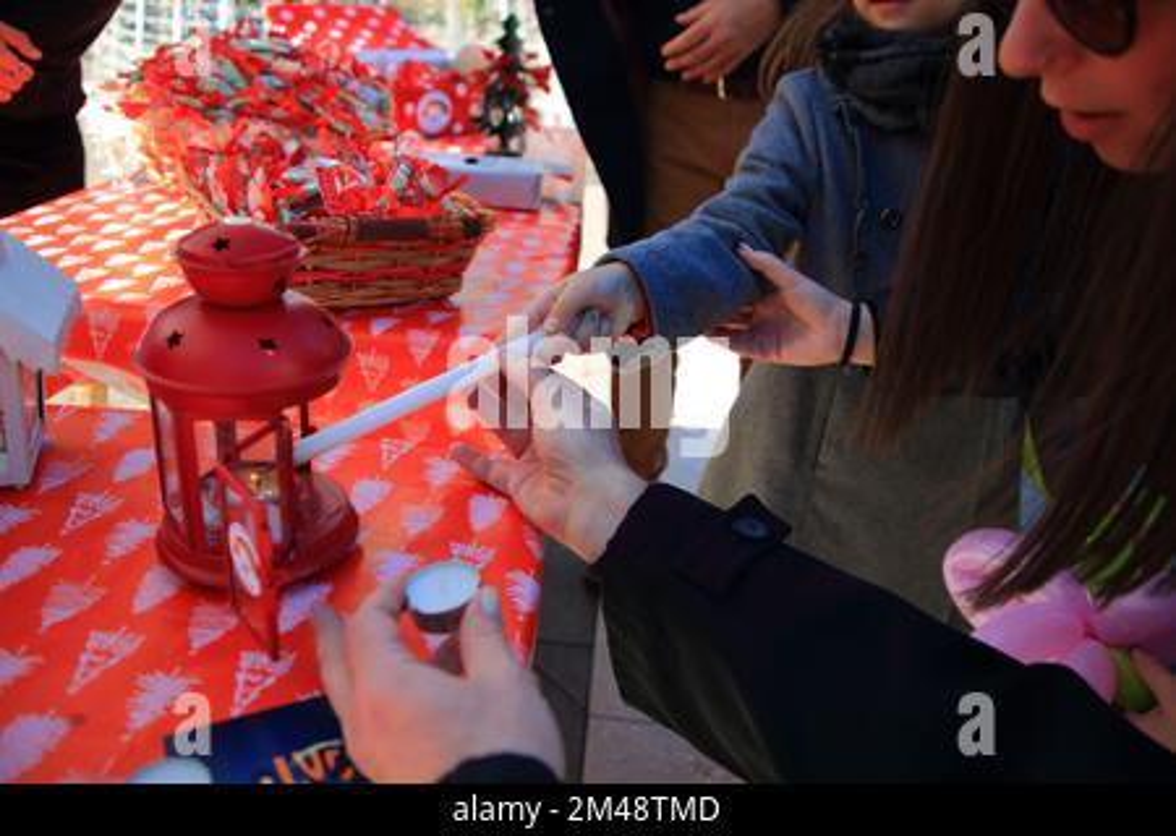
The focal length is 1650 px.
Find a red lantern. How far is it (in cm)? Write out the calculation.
Location: (241, 421)
Endpoints: (231, 223), (273, 651)
Apparent size = sqrt((273 - 231)^2 + (651 - 223)^2) = 430 px
Real size ≈ 23.2 cm
Distance = focal length * real size / apparent size = 1650 * 23.2 / 430 = 89.0 cm
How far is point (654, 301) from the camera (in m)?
1.08
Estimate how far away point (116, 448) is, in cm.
106.2
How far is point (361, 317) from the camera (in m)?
1.27
